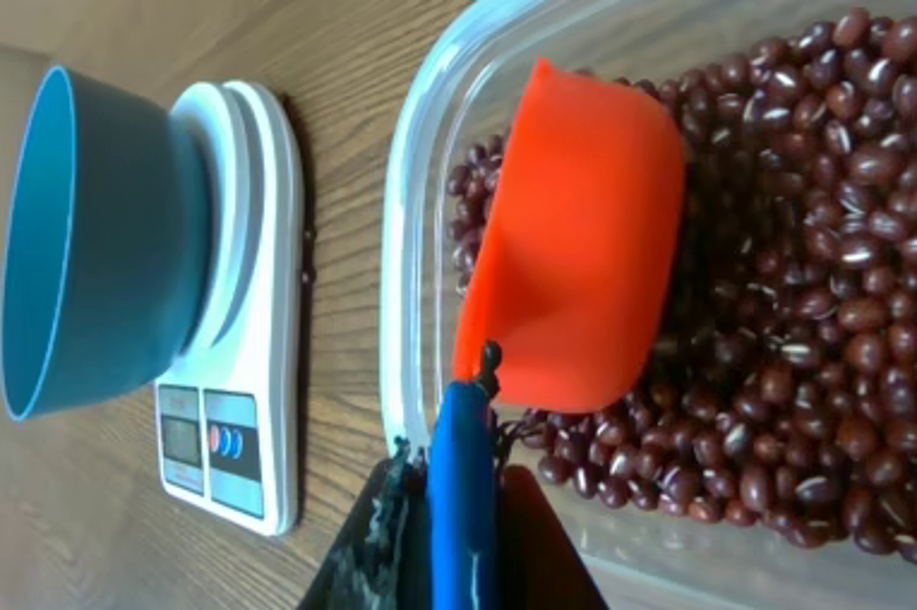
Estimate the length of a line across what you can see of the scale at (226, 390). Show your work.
True span ≈ 21.1 cm
Opposite edges: (225, 516), (233, 82)
Span in pixels = sqrt((233 - 225)^2 + (516 - 82)^2) = 434 px
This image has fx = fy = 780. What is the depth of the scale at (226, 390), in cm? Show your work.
Depth = focal length * true span / span in pixels = 780 * 21.1 / 434 = 37.9 cm
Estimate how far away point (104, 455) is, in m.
0.598
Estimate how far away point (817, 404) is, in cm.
13.6
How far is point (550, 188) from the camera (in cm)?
12.4
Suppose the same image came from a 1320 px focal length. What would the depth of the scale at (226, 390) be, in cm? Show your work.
Depth = focal length * true span / span in pixels = 1320 * 21.1 / 434 = 64.2 cm
